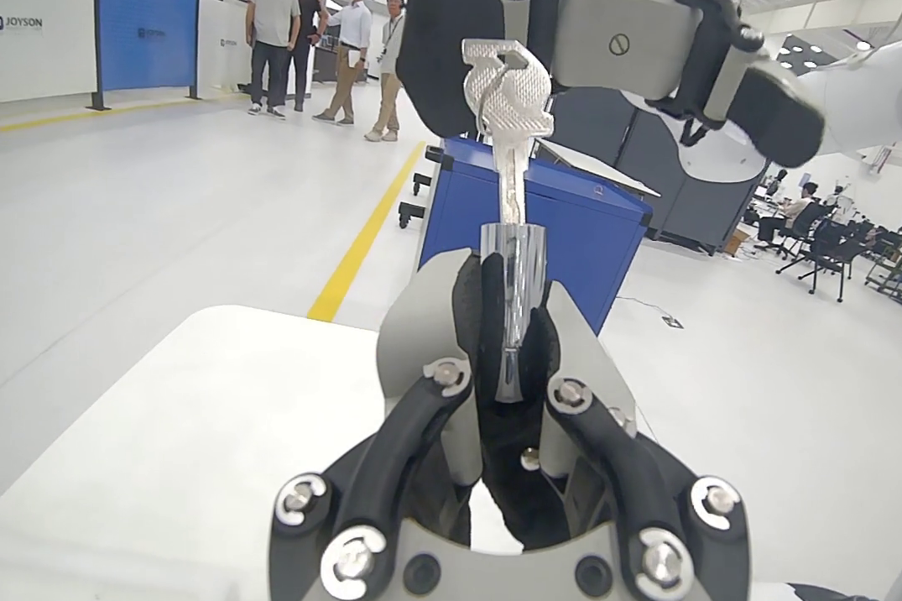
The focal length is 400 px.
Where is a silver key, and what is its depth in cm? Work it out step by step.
Position in the image: (507, 86)
Edges: (504, 40), (517, 223)
Size in pixels = √((517 - 504)² + (223 - 40)²) = 183 px
True size ≈ 5.5 cm
Distance = focal length × true size / size in pixels = 400 × 5.5 / 183 = 12.0 cm
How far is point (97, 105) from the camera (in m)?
2.864
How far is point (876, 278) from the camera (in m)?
5.355
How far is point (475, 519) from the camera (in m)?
0.395
